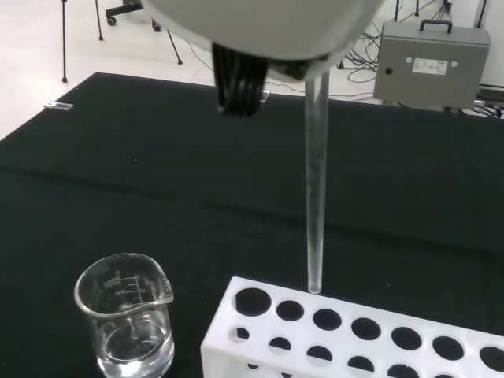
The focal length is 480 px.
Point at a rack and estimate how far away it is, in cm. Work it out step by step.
Location: (354, 339)
Edges: (209, 327), (461, 327)
Span in the image = 461 − 209 = 252 px
Physical span ≈ 19.3 cm
Distance from the camera = focal length × physical span ÷ span in the image = 480 × 19.3 ÷ 252 = 36.8 cm
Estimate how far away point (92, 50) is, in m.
2.925
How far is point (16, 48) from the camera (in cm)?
293.6
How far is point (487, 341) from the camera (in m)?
0.362
